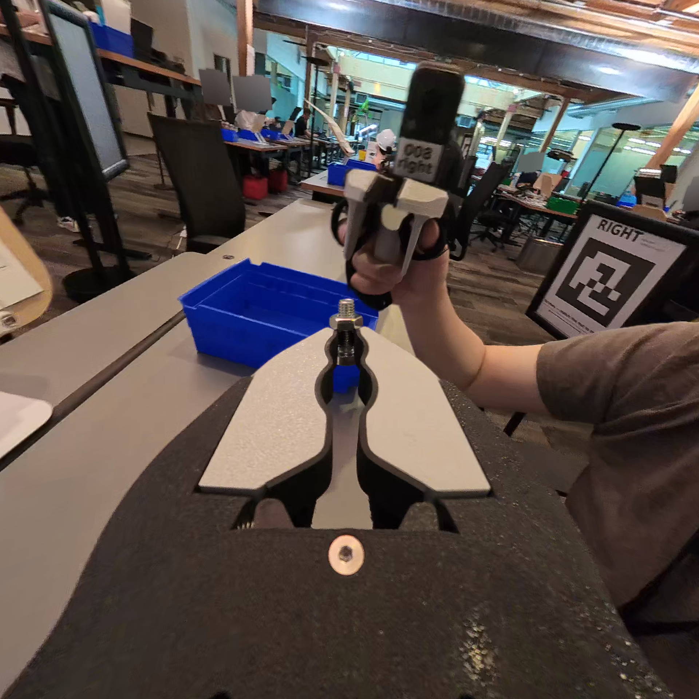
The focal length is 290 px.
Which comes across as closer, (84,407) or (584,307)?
(84,407)

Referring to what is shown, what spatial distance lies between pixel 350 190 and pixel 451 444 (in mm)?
158

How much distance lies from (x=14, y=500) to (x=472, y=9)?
256.65 inches

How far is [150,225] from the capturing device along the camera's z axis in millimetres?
2896

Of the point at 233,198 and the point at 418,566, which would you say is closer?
the point at 418,566

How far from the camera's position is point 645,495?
11.77 inches

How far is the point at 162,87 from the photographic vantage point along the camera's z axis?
204.3 centimetres

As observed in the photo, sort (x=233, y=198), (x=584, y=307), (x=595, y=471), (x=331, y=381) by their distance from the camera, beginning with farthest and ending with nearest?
(x=233, y=198)
(x=584, y=307)
(x=595, y=471)
(x=331, y=381)

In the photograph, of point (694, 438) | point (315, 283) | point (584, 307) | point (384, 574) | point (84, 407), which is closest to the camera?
point (384, 574)

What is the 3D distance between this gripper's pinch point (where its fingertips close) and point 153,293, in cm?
63.9

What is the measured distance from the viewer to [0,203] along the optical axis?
2603 millimetres

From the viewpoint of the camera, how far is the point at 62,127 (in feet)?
6.460

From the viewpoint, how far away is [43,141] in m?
2.106

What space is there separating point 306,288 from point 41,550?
1.624 feet

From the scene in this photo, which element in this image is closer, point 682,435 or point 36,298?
point 682,435

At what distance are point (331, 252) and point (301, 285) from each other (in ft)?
1.876

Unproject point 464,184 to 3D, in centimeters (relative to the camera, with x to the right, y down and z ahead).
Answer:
(66.7, -95.8, 170.2)

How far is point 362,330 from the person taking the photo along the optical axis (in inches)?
4.88

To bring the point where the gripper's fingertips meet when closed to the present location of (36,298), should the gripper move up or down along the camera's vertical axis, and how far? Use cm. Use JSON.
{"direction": "up", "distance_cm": 4.7}

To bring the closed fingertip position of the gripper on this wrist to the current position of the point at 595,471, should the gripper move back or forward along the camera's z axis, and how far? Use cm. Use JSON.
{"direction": "forward", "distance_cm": 20.9}

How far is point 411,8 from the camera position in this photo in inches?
163.57

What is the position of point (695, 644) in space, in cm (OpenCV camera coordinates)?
(27.8, 23.8, 23.6)

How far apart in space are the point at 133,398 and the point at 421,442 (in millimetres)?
454

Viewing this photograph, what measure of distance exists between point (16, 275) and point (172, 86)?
2.817m

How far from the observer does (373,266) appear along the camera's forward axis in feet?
0.840

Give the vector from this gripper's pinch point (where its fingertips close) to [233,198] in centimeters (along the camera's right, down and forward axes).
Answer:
(-58.8, -75.8, 134.1)

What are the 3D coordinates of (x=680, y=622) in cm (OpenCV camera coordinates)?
(27.8, 23.0, 24.7)
